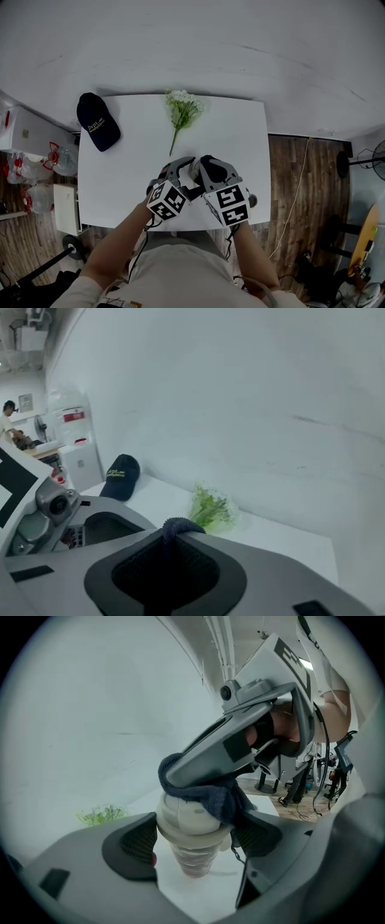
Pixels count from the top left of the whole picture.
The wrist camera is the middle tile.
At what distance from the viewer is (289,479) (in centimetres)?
34.6

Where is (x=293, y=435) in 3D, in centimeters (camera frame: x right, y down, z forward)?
(27.6, -7.1, 31.4)

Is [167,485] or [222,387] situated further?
[167,485]

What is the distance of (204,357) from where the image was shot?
0.352 metres

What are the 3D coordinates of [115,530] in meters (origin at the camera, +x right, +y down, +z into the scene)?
(-0.093, 0.085, 0.131)

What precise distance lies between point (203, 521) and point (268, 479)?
235mm

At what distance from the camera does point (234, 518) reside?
0.341m

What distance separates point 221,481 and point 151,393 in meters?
0.448

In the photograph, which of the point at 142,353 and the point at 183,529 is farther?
the point at 142,353

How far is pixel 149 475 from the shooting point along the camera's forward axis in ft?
2.059

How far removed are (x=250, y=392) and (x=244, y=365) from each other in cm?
7.9

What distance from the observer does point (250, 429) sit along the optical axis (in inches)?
14.46

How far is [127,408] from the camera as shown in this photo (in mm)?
593

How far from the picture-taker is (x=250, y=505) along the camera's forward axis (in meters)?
0.427

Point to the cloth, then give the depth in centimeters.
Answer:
[177, 528], 9.8 centimeters

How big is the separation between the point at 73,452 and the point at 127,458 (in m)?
0.658

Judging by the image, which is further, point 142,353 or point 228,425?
point 142,353

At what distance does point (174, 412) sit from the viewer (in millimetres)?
469
